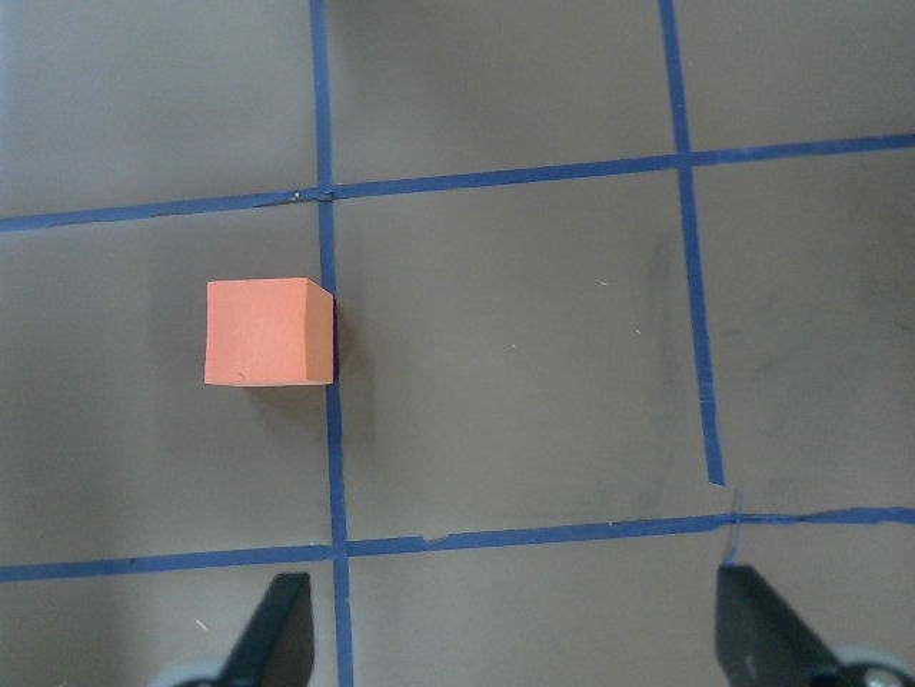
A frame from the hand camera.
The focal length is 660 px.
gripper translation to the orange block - left 126 mm, up 46 mm, forward 230 mm
